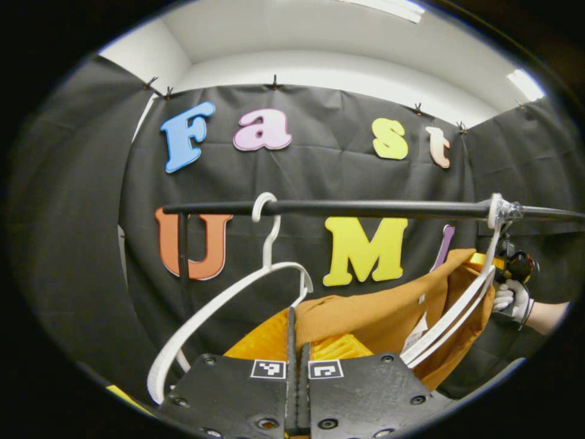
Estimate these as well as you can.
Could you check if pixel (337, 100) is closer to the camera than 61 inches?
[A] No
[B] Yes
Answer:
[B] Yes
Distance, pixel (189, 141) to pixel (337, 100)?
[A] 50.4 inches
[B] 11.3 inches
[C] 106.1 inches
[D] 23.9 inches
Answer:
[D] 23.9 inches
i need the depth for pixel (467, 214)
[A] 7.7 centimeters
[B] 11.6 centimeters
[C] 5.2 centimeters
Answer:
[B] 11.6 centimeters
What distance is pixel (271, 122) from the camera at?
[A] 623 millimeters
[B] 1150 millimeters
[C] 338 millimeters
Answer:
[A] 623 millimeters
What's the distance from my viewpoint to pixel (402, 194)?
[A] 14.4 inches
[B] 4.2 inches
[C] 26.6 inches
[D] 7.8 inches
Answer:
[C] 26.6 inches
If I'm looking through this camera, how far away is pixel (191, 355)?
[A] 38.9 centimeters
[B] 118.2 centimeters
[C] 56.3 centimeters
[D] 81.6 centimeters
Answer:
[C] 56.3 centimeters
